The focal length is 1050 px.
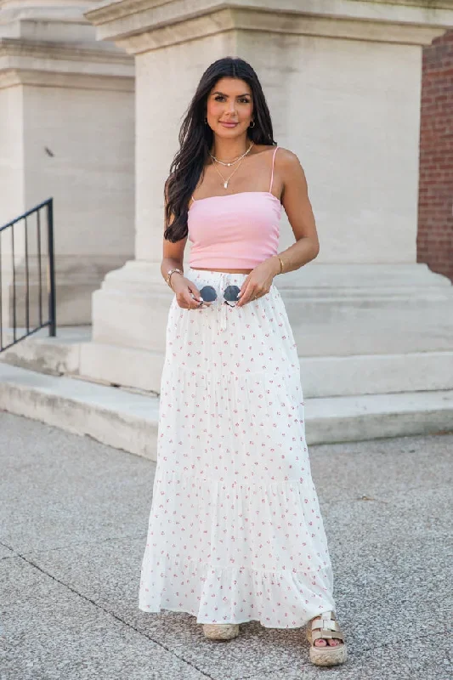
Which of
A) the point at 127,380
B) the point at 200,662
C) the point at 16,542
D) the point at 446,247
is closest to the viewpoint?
the point at 200,662

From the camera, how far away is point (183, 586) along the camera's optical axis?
3.58 meters

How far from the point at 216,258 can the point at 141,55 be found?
462 cm

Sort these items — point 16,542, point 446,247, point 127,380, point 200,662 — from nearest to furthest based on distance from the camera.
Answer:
point 200,662 < point 16,542 < point 127,380 < point 446,247

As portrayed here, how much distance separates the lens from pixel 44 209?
998 centimetres

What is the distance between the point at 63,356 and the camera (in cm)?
827

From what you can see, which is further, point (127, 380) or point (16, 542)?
point (127, 380)

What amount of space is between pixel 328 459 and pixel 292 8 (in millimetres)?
2863

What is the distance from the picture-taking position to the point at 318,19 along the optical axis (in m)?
6.91

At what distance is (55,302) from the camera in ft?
30.8

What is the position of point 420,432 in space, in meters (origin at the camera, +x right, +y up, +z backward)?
(1.22, -0.58, -6.67)

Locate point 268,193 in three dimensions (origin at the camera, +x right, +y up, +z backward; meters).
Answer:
(0.14, 0.48, -3.48)

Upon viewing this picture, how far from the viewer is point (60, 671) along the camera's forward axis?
328cm

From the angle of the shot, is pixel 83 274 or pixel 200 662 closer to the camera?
pixel 200 662

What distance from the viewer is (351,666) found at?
3.29m

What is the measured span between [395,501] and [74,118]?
6.16 meters

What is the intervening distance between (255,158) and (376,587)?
5.54 feet

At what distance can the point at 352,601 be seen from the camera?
3859 mm

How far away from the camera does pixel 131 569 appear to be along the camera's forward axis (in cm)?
427

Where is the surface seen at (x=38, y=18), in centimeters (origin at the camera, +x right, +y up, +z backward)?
(-172, 295, -968)

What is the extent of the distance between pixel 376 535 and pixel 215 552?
140 cm

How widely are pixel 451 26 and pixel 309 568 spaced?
512 cm

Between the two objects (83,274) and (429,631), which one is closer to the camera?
(429,631)
